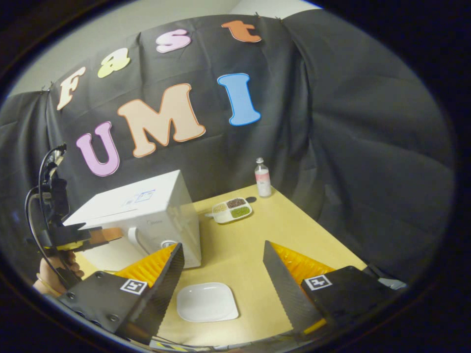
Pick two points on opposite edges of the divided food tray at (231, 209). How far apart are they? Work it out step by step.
True size ≈ 16.1 cm
Edge pixels: (212, 216), (250, 205)
Size in pixels = sqrt((250 - 212)^2 + (216 - 205)^2) = 40 px
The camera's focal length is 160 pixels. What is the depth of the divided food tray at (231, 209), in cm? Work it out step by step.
Depth = focal length * true size / size in pixels = 160 * 16.1 / 40 = 64.4 cm
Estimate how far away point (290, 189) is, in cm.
84.2
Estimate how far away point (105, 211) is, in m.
0.337
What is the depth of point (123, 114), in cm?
56.7
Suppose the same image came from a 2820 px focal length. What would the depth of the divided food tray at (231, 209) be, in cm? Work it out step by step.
Depth = focal length * true size / size in pixels = 2820 * 16.1 / 40 = 1135.1 cm
